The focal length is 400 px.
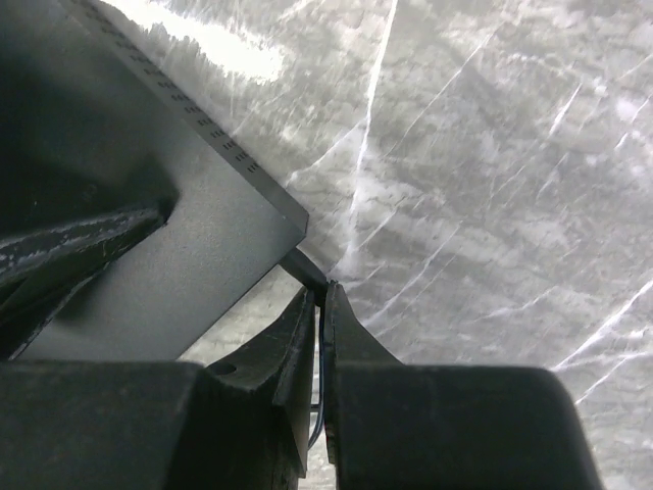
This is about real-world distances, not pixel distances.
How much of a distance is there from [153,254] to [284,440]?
8.0cm

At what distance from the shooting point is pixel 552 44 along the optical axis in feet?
0.417

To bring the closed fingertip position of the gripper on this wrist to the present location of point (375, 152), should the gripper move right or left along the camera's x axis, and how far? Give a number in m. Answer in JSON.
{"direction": "right", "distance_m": 0.020}

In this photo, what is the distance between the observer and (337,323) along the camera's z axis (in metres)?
0.101

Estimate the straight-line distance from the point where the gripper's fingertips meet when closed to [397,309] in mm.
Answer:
32

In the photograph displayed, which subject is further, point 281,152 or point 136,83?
point 281,152

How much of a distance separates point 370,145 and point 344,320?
63mm

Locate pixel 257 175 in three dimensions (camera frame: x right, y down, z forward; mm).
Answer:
(-24, -21, 127)

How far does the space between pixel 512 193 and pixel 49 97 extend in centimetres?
14.7

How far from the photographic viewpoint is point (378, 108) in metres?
0.133

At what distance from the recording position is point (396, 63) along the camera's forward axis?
12.8 centimetres

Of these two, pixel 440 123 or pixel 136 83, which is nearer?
pixel 136 83

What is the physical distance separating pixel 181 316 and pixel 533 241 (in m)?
0.129

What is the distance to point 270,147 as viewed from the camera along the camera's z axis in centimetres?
13.6

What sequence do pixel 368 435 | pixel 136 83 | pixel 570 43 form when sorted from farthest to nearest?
1. pixel 570 43
2. pixel 136 83
3. pixel 368 435

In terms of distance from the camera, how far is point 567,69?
13.0cm

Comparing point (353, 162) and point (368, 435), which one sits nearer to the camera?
point (368, 435)

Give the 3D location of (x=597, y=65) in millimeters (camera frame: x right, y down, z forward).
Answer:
(86, -58, 130)

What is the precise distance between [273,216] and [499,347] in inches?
4.33

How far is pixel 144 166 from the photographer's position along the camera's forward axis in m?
0.114

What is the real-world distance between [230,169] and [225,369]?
0.205ft

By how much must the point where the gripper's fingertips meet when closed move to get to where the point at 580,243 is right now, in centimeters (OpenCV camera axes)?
(9.8, -1.8, 0.1)

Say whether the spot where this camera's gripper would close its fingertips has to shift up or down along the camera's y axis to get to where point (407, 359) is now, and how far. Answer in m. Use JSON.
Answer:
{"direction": "down", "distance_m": 0.030}

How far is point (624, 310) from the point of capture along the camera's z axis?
0.526ft

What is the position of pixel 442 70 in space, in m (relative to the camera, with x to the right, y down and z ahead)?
(0.035, -0.056, 0.129)

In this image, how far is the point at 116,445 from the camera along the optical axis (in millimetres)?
30

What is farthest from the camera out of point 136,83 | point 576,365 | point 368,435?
point 576,365
